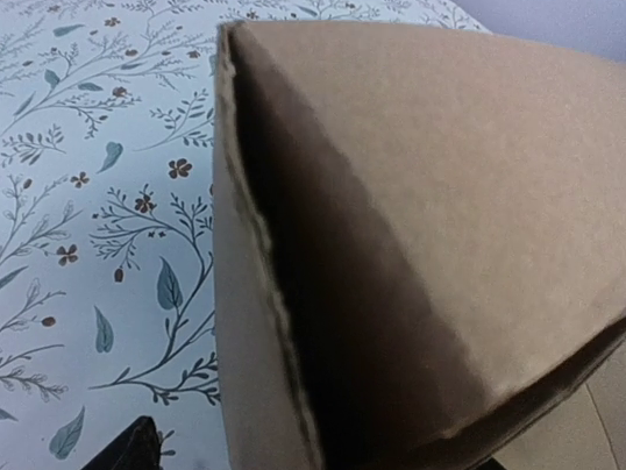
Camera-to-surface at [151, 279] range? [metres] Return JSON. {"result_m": 0.212}
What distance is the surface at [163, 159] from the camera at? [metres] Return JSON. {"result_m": 0.253}
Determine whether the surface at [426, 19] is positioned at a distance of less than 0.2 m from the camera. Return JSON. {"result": false}
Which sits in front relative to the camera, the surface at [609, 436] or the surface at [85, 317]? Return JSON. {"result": "surface at [85, 317]"}
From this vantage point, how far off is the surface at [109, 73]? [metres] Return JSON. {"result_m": 0.279}
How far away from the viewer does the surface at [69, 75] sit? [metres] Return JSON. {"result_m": 0.268}
